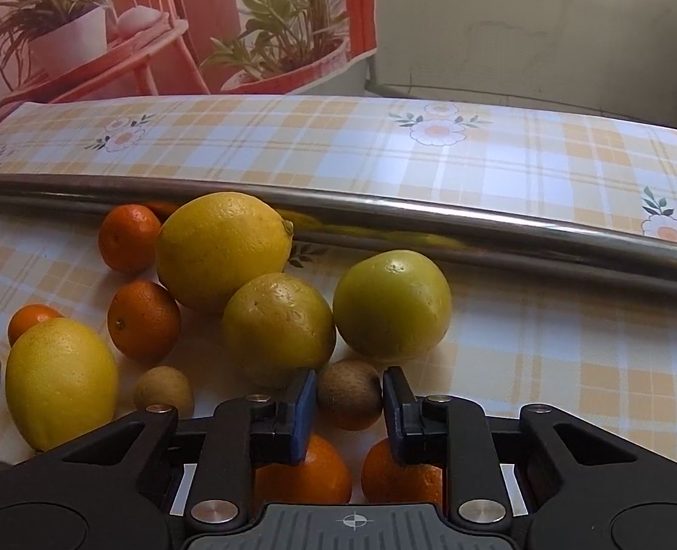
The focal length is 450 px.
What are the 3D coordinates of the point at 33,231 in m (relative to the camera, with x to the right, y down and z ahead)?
(-0.236, -0.033, 0.293)

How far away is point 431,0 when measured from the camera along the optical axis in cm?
104.7

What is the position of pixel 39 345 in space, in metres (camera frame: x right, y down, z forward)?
(-0.124, 0.029, 0.158)

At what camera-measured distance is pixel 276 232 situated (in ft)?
0.659

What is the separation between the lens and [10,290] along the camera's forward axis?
255 mm

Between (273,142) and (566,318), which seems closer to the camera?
(566,318)

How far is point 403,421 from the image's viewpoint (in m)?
0.096

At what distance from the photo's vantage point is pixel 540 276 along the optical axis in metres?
0.208

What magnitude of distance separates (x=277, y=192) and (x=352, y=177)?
0.064 metres

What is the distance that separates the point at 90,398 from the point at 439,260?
171 mm

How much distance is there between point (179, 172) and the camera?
12.16 inches

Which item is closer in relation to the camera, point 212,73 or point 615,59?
point 212,73

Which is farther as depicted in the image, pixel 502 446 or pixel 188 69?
pixel 188 69

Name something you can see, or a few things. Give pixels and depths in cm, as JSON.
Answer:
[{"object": "checked tablecloth", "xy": [553, 345], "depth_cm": 18.4}, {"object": "small brown fruit", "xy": [349, 393], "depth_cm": 13.3}]

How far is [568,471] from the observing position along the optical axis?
6.2 centimetres

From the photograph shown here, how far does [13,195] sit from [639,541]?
419mm

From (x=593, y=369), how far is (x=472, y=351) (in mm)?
56

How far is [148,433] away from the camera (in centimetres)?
7.8
